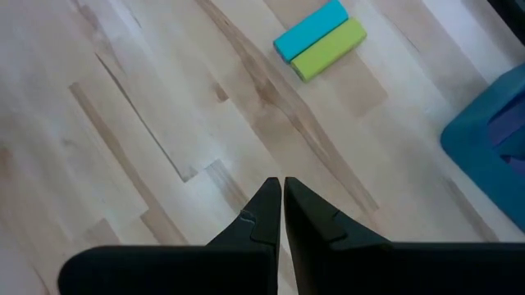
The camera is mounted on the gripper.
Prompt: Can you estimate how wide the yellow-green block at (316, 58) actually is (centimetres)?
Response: Just about 2.5 centimetres.

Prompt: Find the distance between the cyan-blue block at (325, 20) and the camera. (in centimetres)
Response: It's roughly 26.0 centimetres from the lens.

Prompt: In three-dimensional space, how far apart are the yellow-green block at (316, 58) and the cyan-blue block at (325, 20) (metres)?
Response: My estimate is 0.040 metres.

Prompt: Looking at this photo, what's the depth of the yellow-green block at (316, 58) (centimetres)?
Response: Roughly 25.8 centimetres from the viewpoint.

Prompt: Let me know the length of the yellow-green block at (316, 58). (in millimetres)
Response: It's 78 millimetres long.

